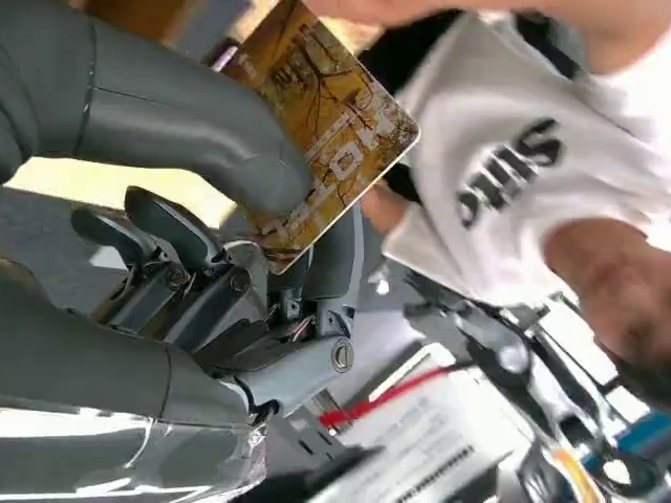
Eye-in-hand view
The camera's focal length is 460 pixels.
Estimate depth: point [381, 209]. (Unit: cm)
99.9
How much larger is the depth of point [365, 310] than that of point [492, 252]? (Unit: cm)
335.3
How far from the camera would you say point [20, 250] is? (Unit: cm)
124.0
Work out how far point [502, 256] is from the camera's viewpoint. (Unit: cm)
85.9
Assess if point [388, 210] is at a larger distance from the camera than point [587, 196]. True or false?
True
Distance of point [502, 256] relative to point [587, 196]? (Unit: cm)
17.2
